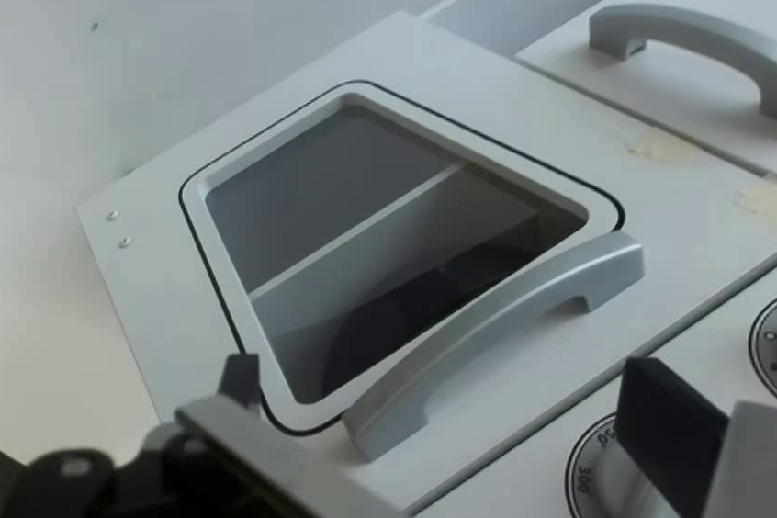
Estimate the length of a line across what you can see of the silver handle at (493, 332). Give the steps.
Real size ≈ 12.2 cm
Edge pixels: (349, 432), (631, 238)
Size in the image = √((631 − 349)² + (432 − 238)²) = 342 px
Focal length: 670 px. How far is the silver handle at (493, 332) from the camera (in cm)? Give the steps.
Depth = focal length × real size ÷ size in the image = 670 × 12.2 ÷ 342 = 23.9 cm
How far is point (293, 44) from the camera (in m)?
0.55
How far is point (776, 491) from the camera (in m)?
0.09
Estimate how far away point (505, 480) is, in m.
0.22
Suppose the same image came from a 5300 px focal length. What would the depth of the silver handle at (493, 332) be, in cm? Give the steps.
Depth = focal length × real size ÷ size in the image = 5300 × 12.2 ÷ 342 = 189.1 cm
